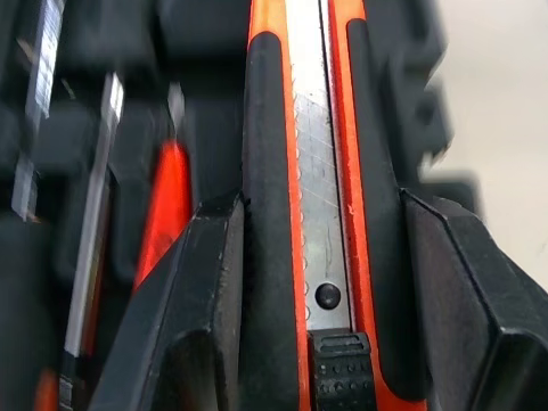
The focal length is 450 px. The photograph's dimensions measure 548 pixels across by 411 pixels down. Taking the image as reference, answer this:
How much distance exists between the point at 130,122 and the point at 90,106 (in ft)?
0.055

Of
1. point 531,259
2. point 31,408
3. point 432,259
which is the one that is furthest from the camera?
point 531,259

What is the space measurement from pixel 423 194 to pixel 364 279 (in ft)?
0.073

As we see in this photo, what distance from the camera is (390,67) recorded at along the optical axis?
11.3cm

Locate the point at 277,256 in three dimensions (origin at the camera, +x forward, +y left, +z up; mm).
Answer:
(92, -1, -10)

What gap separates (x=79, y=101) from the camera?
0.442ft

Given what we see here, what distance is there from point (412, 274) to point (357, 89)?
0.162ft

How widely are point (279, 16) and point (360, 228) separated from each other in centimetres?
6.7

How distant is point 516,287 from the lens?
0.064 metres

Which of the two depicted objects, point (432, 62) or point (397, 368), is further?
point (432, 62)

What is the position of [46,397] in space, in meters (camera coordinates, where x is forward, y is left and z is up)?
(0.108, 0.053, -0.044)

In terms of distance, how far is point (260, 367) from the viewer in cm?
8.4

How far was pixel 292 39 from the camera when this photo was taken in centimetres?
12.9

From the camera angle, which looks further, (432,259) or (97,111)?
(97,111)

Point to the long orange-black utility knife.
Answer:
(303,134)

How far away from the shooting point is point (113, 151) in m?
0.125

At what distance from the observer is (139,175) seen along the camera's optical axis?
0.122 metres

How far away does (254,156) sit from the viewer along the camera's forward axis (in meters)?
0.106
